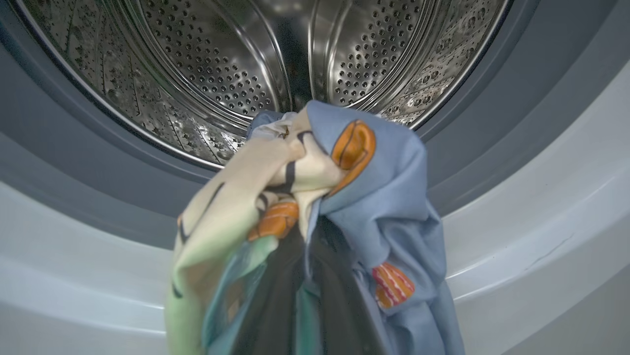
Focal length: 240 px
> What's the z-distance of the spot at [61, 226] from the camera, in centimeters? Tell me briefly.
The spot at [61, 226] has a depth from the camera of 12.3 cm.
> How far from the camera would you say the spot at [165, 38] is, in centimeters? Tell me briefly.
In this image, the depth of the spot at [165, 38] is roughly 40.5 cm.
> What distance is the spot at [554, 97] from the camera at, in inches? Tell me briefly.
The spot at [554, 97] sits 4.4 in from the camera.
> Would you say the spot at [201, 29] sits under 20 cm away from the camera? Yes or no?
no
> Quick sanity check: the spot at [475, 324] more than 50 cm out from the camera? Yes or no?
no
